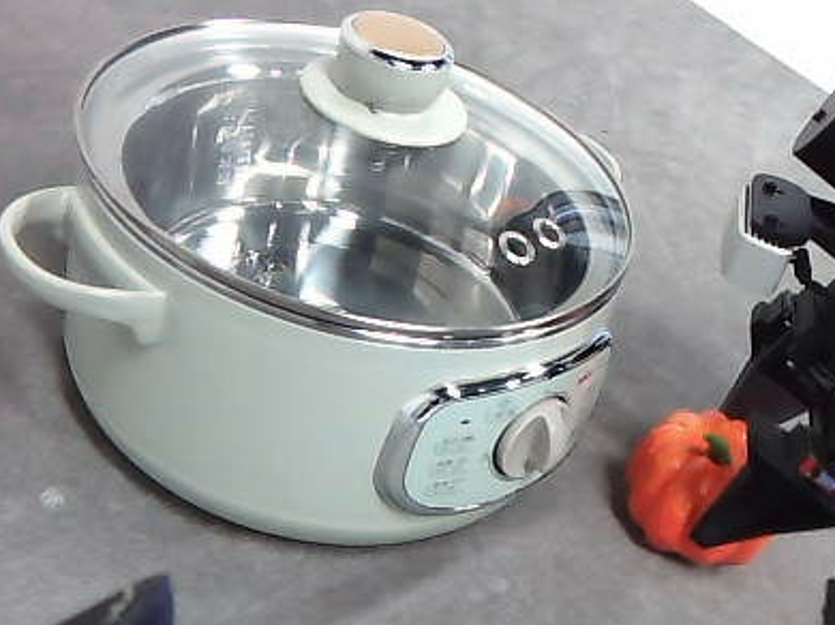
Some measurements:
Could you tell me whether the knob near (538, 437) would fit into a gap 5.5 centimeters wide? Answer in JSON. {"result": true}
